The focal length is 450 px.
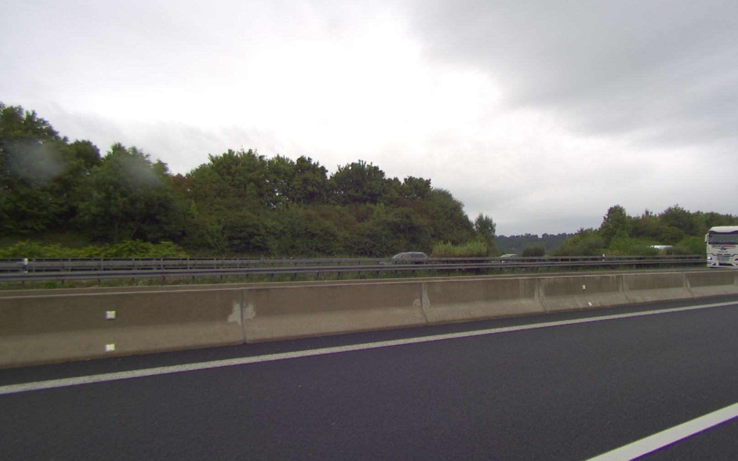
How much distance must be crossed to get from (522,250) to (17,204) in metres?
44.2

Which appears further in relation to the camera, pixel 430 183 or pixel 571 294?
pixel 430 183

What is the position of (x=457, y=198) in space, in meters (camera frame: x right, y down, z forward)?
(12.84, -4.48, 65.59)

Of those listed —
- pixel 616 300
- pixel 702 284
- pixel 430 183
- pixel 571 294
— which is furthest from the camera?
pixel 430 183

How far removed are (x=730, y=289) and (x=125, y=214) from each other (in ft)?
134

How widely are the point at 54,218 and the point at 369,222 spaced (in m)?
30.8

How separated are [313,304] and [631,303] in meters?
8.93

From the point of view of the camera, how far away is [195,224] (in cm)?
4266

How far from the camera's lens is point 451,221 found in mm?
61979

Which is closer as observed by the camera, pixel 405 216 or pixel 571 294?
pixel 571 294

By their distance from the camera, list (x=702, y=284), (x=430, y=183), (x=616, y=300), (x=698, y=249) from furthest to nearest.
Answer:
(x=430, y=183), (x=698, y=249), (x=702, y=284), (x=616, y=300)

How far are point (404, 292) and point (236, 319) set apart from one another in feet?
10.6

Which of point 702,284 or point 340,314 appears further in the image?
point 702,284

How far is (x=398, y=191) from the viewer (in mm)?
68026

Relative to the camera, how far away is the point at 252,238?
4377 cm

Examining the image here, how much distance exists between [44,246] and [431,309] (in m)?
37.3

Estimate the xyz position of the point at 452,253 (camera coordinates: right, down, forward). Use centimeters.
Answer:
(585, 156, 3169)

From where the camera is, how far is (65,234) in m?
38.2

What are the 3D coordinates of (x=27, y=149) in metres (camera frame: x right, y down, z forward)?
(-28.18, -6.44, 36.42)

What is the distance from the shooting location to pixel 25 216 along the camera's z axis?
3849 cm

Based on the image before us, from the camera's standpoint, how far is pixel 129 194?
1456 inches

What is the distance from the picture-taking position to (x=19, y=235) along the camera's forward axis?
36367 millimetres

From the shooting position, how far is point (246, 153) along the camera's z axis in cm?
5350
